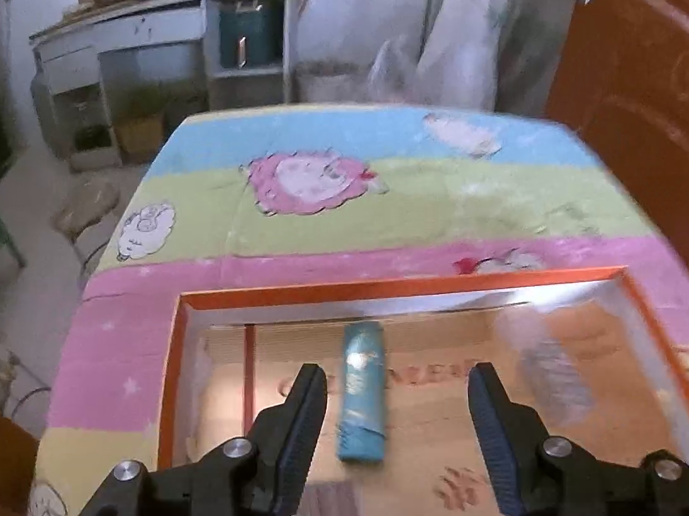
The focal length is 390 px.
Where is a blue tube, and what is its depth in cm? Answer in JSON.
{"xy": [364, 394], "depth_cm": 18.6}
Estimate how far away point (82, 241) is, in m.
1.067
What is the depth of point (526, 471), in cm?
7.2
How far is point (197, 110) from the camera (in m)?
1.429
